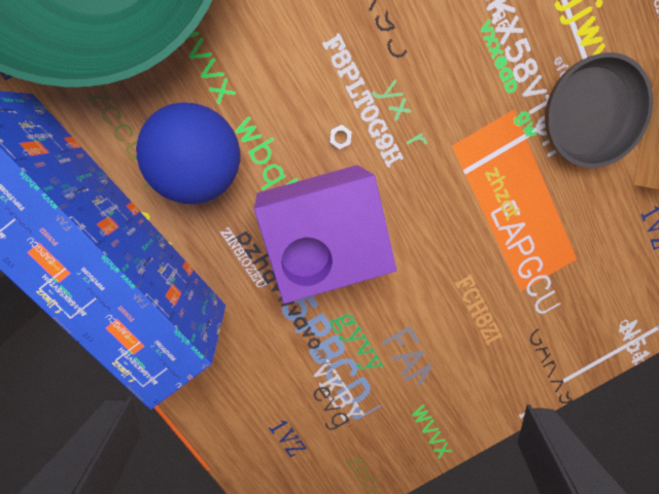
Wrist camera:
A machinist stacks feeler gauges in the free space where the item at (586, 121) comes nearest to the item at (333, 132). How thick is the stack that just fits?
About 12.6 centimeters
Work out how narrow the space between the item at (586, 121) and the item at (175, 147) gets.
About 19.5 centimeters
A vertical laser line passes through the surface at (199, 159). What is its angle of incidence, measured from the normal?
About 20°
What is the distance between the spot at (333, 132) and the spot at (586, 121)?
About 17.2 centimeters
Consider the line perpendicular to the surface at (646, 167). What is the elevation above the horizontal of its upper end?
About 0°
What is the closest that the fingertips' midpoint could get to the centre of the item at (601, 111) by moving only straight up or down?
About 21.2 centimeters
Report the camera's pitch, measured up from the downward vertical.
About 17°
